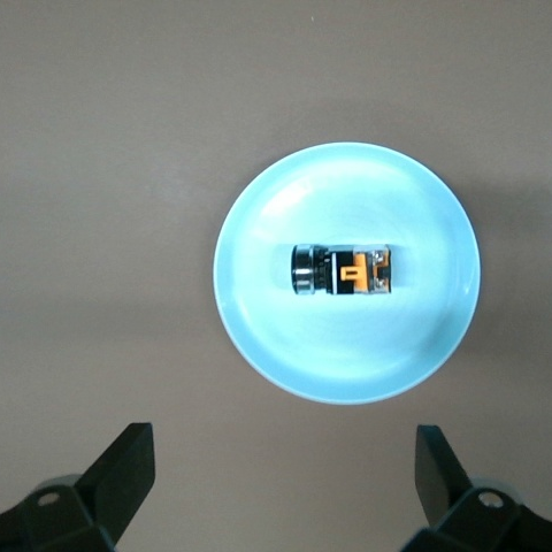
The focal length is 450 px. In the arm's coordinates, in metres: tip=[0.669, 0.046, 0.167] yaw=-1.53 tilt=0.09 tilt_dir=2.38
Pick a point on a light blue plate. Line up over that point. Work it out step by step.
Light blue plate: at (344, 350)
Spot straight below the gripper: (314, 329)
Gap right in the picture ≈ 0.022 m
Gap up in the picture ≈ -0.017 m
Picture right, in the arm's axes = (cos(yaw), sin(yaw)) = (cos(-1.53), sin(-1.53)) = (0.041, -0.999)
Picture up, in the arm's axes = (-sin(yaw), cos(yaw)) = (0.999, 0.041)
Move = gap right · picture right + gap up · picture up = 0.022 · (0.041, -0.999) + (-0.017) · (0.999, 0.041) = (-0.016, -0.023) m
Goal = tip + move = (0.669, 0.046) + (-0.016, -0.023) = (0.653, 0.023) m
Distance to move = √((-0.016)² + (-0.023)²) = 0.028 m
Lined up before moving (within 0.02 m)? 0.028 ≥ 0.02, so no
